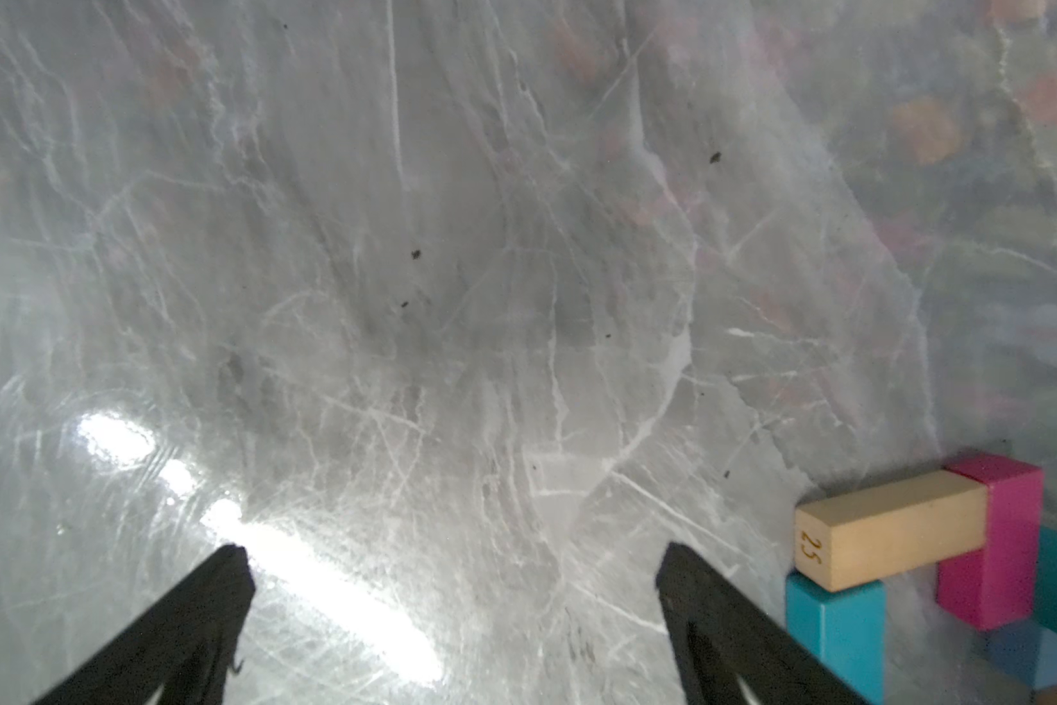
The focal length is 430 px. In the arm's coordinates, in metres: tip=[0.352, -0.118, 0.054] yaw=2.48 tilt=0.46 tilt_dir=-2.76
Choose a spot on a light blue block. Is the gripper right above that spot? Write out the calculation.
Light blue block: at (835, 623)
Spot straight below the gripper: (435, 482)
Error right in the picture ≈ 0.146 m
Error up in the picture ≈ -0.059 m
Picture right, in the arm's axes = (cos(yaw), sin(yaw)) = (cos(2.48), sin(2.48)) = (-0.789, 0.614)
Picture up, in the arm's axes = (-sin(yaw), cos(yaw)) = (-0.614, -0.789)
Move = error right · picture right + error up · picture up = 0.146 · (-0.789, 0.614) + (-0.059) · (-0.614, -0.789) = (-0.079, 0.136) m
Target = tip + move = (0.352, -0.118) + (-0.079, 0.136) = (0.273, 0.018) m
Distance to move = √((-0.079)² + 0.136²) = 0.157 m
Lined up (within 0.02 m)? 0.157 ≥ 0.02, so no
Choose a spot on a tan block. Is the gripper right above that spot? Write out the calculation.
Tan block: at (886, 530)
Spot straight below the gripper: (435, 482)
Error right in the picture ≈ 0.166 m
Error up in the picture ≈ -0.027 m
Picture right, in the arm's axes = (cos(yaw), sin(yaw)) = (cos(2.48), sin(2.48)) = (-0.789, 0.614)
Picture up, in the arm's axes = (-sin(yaw), cos(yaw)) = (-0.614, -0.789)
Move = error right · picture right + error up · picture up = 0.166 · (-0.789, 0.614) + (-0.027) · (-0.614, -0.789) = (-0.114, 0.123) m
Target = tip + move = (0.352, -0.118) + (-0.114, 0.123) = (0.238, 0.005) m
Distance to move = √((-0.114)² + 0.123²) = 0.168 m
Lined up (within 0.02 m)? 0.168 ≥ 0.02, so no
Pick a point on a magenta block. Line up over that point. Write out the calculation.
Magenta block: at (972, 596)
Spot straight below the gripper: (435, 482)
Error right in the picture ≈ 0.218 m
Error up in the picture ≈ -0.061 m
Picture right, in the arm's axes = (cos(yaw), sin(yaw)) = (cos(2.48), sin(2.48)) = (-0.789, 0.614)
Picture up, in the arm's axes = (-sin(yaw), cos(yaw)) = (-0.614, -0.789)
Move = error right · picture right + error up · picture up = 0.218 · (-0.789, 0.614) + (-0.061) · (-0.614, -0.789) = (-0.135, 0.182) m
Target = tip + move = (0.352, -0.118) + (-0.135, 0.182) = (0.217, 0.064) m
Distance to move = √((-0.135)² + 0.182²) = 0.227 m
Lined up to begin with (within 0.02 m)? 0.227 ≥ 0.02, so no
